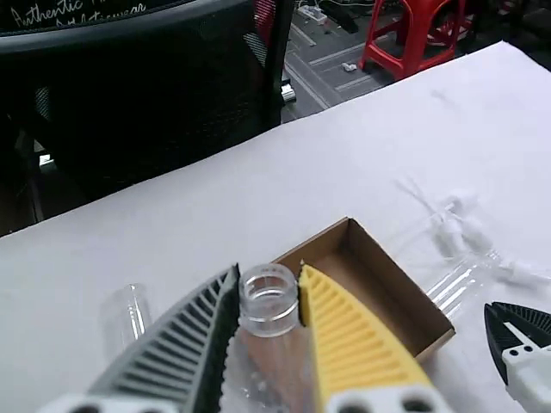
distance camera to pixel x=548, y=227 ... 461 mm.
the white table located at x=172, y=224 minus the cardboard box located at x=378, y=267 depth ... 88 mm.
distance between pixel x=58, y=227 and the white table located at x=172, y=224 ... 146 mm.
